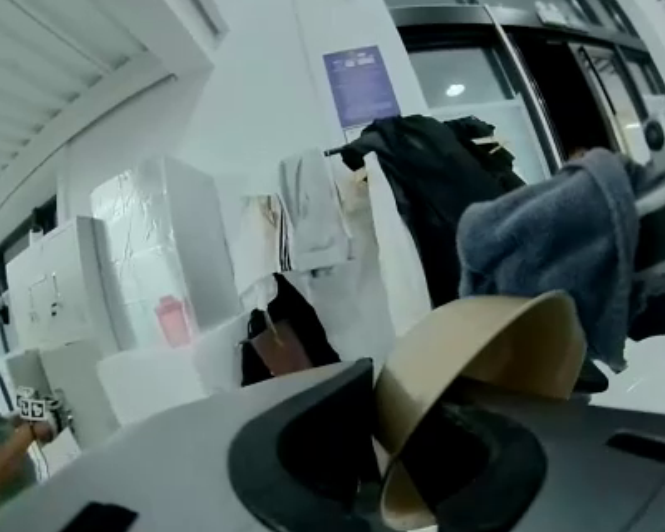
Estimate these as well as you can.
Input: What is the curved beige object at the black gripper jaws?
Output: A bowl
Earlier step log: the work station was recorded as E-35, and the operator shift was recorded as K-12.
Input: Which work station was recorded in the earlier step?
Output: E-35
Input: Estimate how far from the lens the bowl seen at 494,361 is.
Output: 0.118 m
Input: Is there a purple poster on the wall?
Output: Yes, there is.
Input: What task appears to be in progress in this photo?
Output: A gripper appears to be handling a bowl.
